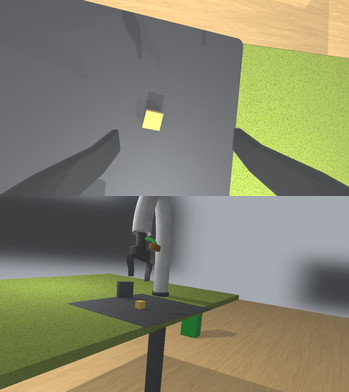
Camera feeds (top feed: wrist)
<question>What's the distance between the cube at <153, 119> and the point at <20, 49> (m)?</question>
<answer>0.230</answer>
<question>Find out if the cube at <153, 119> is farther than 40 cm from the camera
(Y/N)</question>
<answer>N</answer>
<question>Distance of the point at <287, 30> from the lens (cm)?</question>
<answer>114.6</answer>
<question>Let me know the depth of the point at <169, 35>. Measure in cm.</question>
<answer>23.6</answer>
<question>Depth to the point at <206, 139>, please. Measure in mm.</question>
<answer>256</answer>
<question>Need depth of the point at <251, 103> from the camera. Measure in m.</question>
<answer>0.282</answer>
